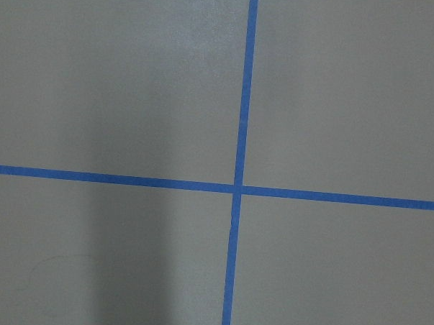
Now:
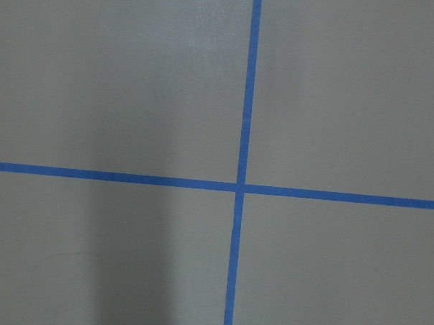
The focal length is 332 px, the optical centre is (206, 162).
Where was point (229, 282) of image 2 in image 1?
[227, 284]
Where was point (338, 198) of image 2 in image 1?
[336, 198]
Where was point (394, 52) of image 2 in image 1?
[390, 53]
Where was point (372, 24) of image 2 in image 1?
[369, 25]
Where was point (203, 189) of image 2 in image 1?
[200, 191]
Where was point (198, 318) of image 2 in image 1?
[196, 320]
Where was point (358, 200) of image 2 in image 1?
[355, 200]
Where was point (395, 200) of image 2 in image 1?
[393, 200]
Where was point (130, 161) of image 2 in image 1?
[127, 163]
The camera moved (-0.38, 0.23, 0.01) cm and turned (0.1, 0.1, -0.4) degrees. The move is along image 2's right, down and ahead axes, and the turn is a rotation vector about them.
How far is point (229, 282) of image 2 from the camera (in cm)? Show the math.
In image 1: (227, 284)
Lens distortion: small
With the camera's turn undone = (227, 284) rotated by (-0.1, -0.1, 0.4) degrees = (226, 285)
Disparity in x = 226 - 229 = -3 px, too small to triangulate
Depth: about 38.4 cm
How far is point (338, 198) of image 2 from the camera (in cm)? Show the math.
In image 1: (336, 198)
Lens distortion: small
With the camera's turn undone = (336, 198) rotated by (-0.1, -0.1, 0.4) degrees = (335, 199)
Disparity in x = 335 - 338 = -3 px, too small to triangulate
Depth: about 38.8 cm
